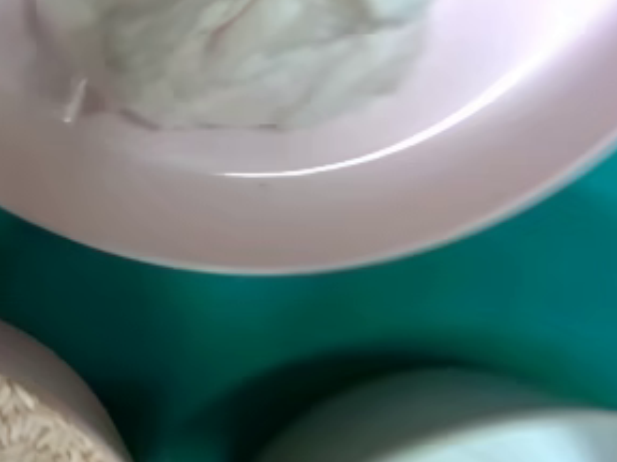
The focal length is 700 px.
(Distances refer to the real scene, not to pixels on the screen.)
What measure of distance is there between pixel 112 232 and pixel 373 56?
60 mm

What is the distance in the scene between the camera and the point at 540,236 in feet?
0.535

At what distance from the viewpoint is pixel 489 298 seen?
0.537 feet

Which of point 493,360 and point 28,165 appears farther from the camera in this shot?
point 493,360

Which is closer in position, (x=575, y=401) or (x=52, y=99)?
(x=52, y=99)

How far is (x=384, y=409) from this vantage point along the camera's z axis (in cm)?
15.7

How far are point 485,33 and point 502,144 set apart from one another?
21mm

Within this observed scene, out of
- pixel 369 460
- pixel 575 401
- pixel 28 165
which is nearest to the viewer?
pixel 28 165

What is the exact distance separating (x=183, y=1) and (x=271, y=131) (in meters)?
0.029

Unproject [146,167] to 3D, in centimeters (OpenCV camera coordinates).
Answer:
(-3.1, -1.2, 13.2)

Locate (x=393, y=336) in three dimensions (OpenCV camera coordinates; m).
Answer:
(0.018, 0.024, 0.160)

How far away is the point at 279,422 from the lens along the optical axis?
15.8cm

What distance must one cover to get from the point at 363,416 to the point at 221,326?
3.8cm

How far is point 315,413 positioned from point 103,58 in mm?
90

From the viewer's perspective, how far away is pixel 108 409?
0.485ft

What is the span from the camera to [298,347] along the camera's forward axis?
0.155m

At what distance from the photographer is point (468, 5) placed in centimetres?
14.2

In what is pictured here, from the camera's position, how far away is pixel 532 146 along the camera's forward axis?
0.458 feet

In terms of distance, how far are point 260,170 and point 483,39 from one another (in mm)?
48

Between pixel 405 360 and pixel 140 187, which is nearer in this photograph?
pixel 140 187

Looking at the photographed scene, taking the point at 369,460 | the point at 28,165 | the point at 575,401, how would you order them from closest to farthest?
the point at 28,165 → the point at 369,460 → the point at 575,401

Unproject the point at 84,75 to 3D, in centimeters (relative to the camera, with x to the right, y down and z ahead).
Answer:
(-4.2, -2.9, 12.8)

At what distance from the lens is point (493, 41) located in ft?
0.469
